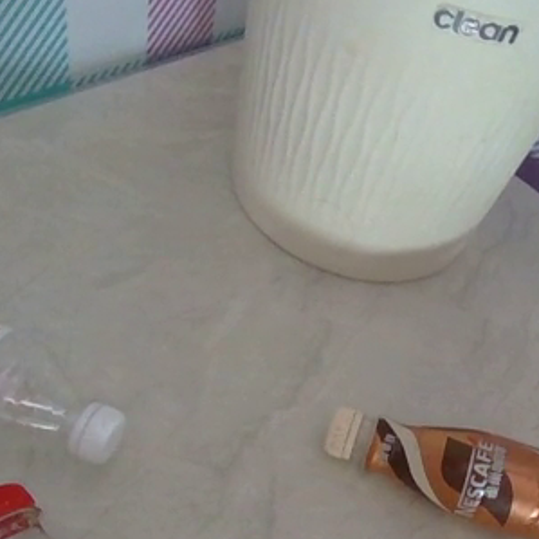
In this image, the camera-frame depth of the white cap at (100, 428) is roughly 0.38 meters.
